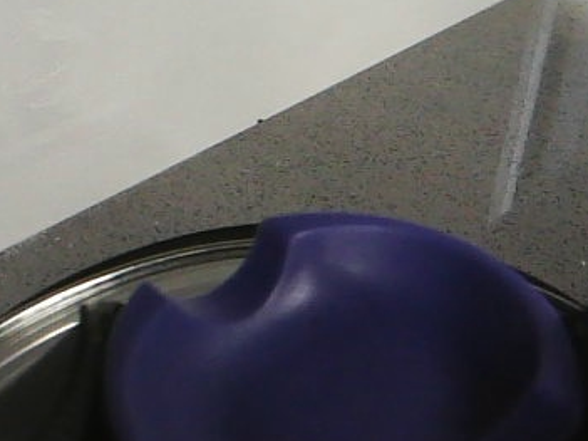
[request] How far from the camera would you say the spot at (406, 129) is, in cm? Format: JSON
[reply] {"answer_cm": 50.5}
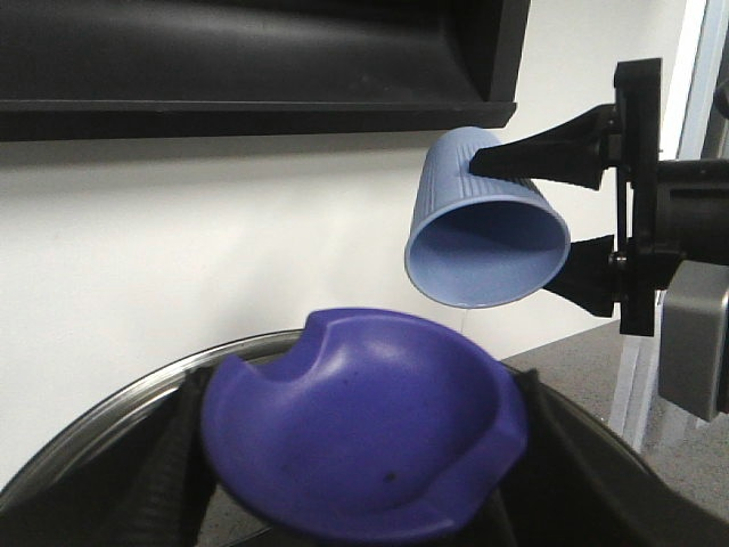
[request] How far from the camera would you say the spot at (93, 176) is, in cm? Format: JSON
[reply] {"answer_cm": 39.3}
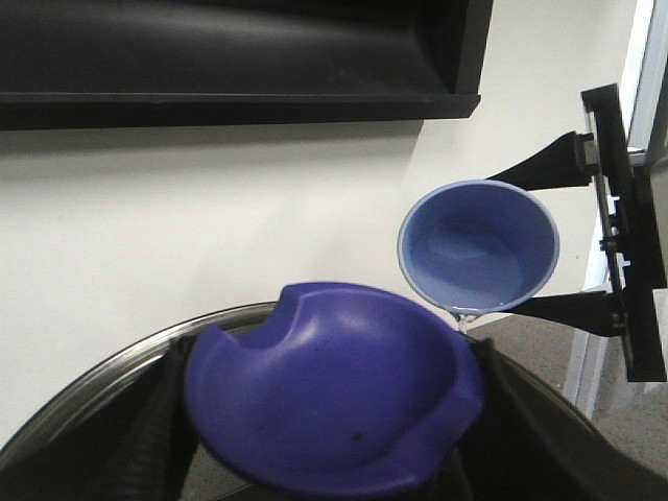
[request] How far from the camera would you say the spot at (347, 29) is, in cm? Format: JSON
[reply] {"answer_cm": 46.2}
